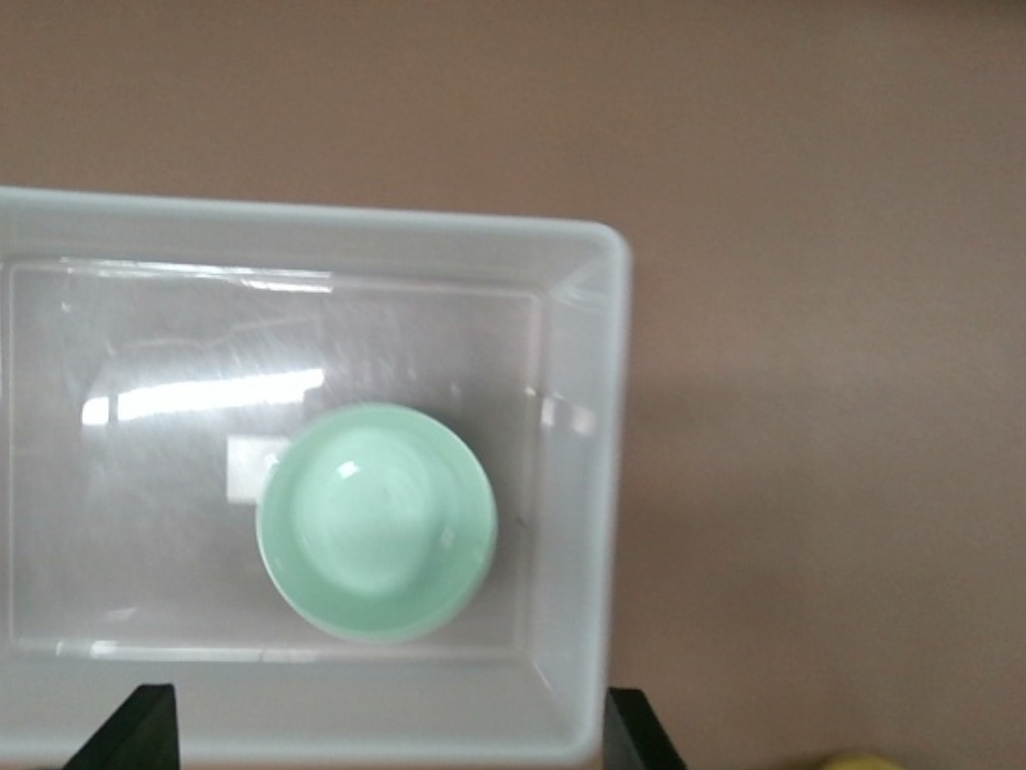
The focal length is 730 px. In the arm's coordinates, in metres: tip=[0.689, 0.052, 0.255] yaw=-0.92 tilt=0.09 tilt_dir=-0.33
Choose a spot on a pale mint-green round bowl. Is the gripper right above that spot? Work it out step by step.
Pale mint-green round bowl: at (379, 510)
Where the gripper would land: (386, 551)
Offset right in the image ≈ -0.004 m
Offset up in the image ≈ 0.023 m
Image right, in the arm's axes = (cos(yaw), sin(yaw)) = (cos(-0.92), sin(-0.92)) = (0.606, -0.796)
Image up, in the arm's axes = (-sin(yaw), cos(yaw)) = (0.796, 0.606)
Move = offset right * image right + offset up * image up = -0.004 * (0.606, -0.796) + 0.023 * (0.796, 0.606) = (0.016, 0.017) m
New position = tip + move = (0.689, 0.052) + (0.016, 0.017) = (0.705, 0.069) m
Distance to move = sqrt(0.016^2 + 0.017^2) = 0.023 m
Lined up (within 0.02 m)? 0.023 >= 0.02, so no
